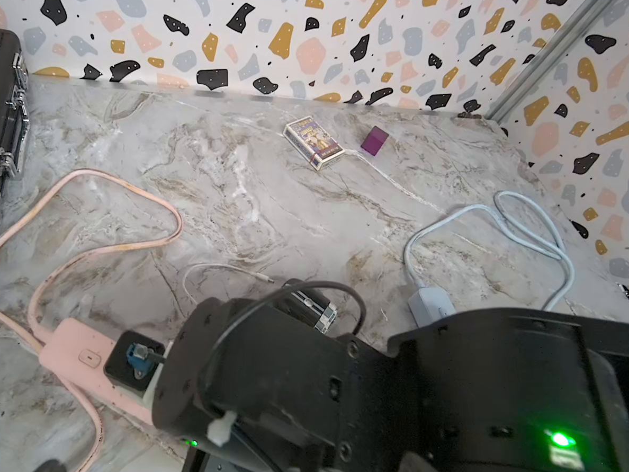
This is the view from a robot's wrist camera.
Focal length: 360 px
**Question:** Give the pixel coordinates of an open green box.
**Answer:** There isn't an open green box in this view.

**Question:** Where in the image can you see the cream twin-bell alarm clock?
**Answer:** I can't tell, because I don't see any cream twin-bell alarm clock.

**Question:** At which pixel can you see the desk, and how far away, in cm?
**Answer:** [279, 189], 53 centimetres

